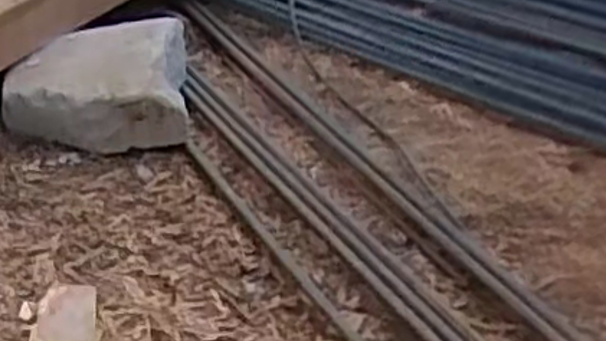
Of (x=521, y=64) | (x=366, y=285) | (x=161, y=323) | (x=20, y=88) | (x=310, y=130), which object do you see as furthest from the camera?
(x=521, y=64)

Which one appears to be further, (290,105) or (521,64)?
(521,64)

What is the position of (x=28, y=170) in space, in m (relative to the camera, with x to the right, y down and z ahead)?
(-0.293, -0.001, 0.955)

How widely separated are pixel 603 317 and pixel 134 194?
0.461 m

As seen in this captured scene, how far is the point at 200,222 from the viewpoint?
3.076 feet

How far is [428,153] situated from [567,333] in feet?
1.034

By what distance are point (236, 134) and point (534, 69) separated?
0.464 meters

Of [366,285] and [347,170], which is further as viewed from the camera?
[347,170]

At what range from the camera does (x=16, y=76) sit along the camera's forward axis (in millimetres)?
997

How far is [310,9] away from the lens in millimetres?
1434

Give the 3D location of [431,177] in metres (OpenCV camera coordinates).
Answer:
(0.138, 0.009, 1.068)

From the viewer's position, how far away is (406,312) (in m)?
0.861

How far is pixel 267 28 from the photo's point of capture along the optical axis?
1.364 meters

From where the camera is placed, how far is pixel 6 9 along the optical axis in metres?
1.003

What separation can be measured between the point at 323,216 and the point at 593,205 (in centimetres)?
29.9

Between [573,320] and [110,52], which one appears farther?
[110,52]

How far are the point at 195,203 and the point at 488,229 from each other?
0.995 ft

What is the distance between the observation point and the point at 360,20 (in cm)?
138.9

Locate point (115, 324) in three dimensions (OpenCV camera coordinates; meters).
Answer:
(-0.162, 0.134, 0.785)

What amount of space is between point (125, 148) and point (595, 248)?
494 millimetres

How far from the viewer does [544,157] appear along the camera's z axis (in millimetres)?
1145

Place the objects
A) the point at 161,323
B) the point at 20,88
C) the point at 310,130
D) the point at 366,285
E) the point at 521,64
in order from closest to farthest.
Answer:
the point at 161,323 → the point at 366,285 → the point at 20,88 → the point at 310,130 → the point at 521,64

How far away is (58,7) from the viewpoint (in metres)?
1.079
